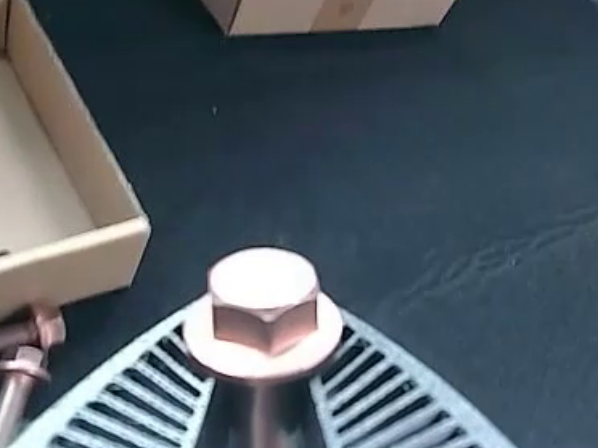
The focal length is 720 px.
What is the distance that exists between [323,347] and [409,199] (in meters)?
0.299

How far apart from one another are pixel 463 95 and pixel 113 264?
29.1 centimetres

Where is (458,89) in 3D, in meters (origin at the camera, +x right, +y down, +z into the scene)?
(0.111, -0.093, 0.493)

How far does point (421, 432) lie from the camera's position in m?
0.093

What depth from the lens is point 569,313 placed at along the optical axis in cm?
38.9

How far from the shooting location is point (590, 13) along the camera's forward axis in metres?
0.648

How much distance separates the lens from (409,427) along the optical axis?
94mm

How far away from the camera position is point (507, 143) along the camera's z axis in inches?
18.53

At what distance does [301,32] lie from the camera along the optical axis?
18.53 inches

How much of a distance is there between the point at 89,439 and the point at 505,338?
30.1cm

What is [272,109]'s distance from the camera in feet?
1.340

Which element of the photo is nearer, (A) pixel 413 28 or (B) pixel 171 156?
(B) pixel 171 156

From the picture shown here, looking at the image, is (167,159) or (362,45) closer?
(167,159)

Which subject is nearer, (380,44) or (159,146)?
(159,146)

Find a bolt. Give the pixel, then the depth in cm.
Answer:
(262, 302), 10.7 cm

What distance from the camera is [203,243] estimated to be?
0.336m

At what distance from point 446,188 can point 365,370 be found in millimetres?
325

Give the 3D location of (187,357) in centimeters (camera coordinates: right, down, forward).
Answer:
(-1.6, 2.0, 11.0)
